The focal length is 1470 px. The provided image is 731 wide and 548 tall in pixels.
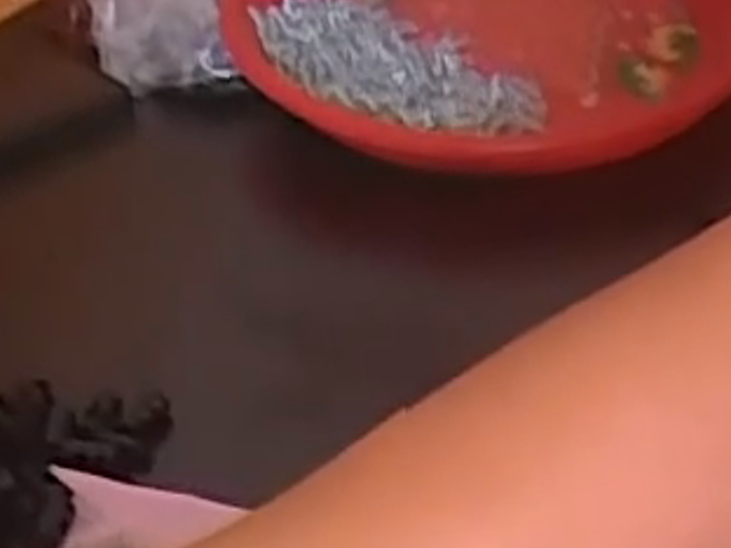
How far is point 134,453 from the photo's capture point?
0.46 meters

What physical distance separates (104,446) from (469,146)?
0.617ft

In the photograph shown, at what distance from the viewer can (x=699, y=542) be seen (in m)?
0.32

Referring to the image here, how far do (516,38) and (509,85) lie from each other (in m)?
0.05

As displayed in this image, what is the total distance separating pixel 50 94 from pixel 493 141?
0.24m

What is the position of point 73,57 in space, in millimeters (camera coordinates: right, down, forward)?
(-134, -101, 699)

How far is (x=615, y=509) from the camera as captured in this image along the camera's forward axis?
31.4 cm

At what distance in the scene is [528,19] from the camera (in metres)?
0.67

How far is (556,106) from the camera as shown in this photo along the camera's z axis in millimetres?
608

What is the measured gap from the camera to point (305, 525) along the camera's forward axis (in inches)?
12.16

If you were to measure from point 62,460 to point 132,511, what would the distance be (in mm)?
34

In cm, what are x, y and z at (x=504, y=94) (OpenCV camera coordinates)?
(5.8, -7.5, 60.8)

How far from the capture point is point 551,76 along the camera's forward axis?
0.62 metres

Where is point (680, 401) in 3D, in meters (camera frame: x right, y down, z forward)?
(0.068, 0.028, 0.313)

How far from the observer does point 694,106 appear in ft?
1.89

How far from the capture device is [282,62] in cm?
61.9
